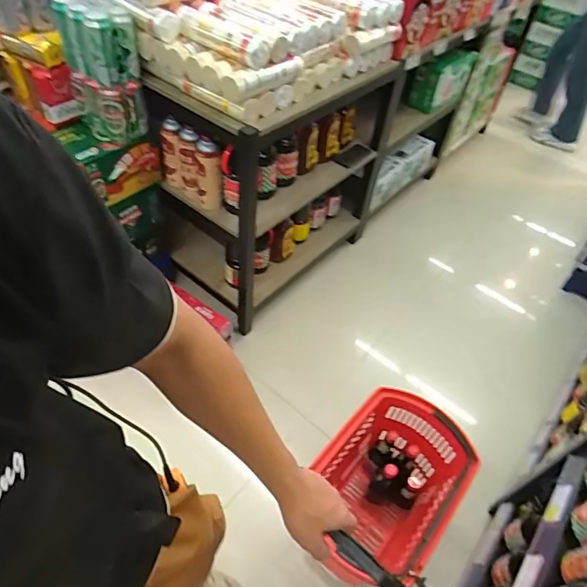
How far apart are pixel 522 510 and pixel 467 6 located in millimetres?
1579

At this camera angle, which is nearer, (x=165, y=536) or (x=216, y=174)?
(x=165, y=536)

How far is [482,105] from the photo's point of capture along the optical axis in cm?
230.8

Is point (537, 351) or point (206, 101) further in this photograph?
point (537, 351)

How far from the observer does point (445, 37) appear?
148.7cm

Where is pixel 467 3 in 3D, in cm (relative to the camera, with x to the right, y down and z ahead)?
(57.8, -96.4, 148.6)

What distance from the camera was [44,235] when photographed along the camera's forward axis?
0.669ft

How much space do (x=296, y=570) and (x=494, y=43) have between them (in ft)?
7.039

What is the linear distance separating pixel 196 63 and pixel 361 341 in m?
2.164

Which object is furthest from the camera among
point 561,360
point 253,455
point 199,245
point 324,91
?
point 561,360

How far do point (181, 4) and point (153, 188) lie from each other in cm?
66.5

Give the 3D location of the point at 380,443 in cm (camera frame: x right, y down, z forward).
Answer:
(25.4, 43.8, 130.6)

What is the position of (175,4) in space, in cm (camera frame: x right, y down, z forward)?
(-27.4, -67.1, 103.8)

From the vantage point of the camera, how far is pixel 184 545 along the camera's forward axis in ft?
1.812

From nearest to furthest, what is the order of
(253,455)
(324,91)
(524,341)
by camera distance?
(253,455) < (324,91) < (524,341)

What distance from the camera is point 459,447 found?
1189mm

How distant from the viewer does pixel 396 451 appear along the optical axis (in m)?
1.348

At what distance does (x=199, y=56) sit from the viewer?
1.055 meters

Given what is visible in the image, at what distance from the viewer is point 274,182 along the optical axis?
4.809ft

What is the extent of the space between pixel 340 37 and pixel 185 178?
1.947 feet

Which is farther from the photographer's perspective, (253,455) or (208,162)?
(208,162)

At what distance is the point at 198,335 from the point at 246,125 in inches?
32.75

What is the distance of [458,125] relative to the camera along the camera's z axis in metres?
2.126
